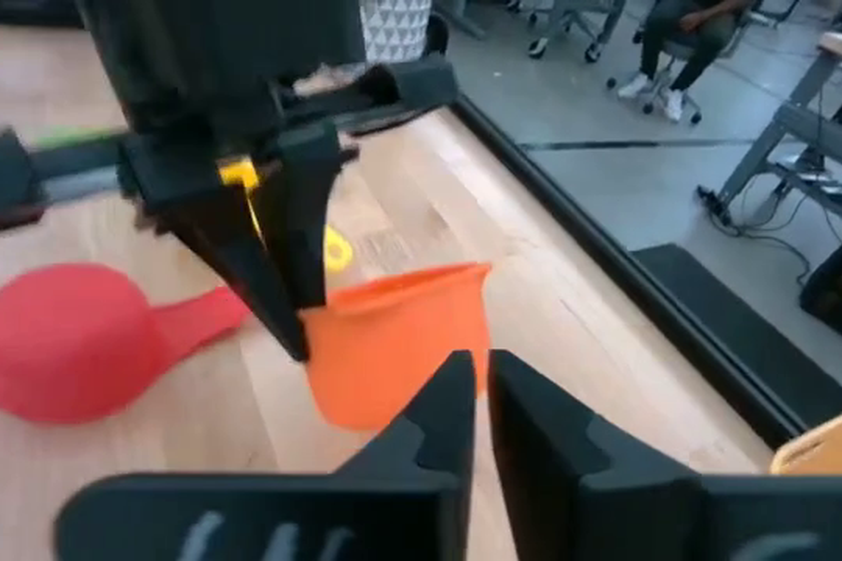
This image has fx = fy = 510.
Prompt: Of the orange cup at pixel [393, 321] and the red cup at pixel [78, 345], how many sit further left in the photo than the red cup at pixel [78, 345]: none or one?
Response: none

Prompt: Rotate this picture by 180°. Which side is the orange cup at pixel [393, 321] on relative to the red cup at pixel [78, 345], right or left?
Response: left

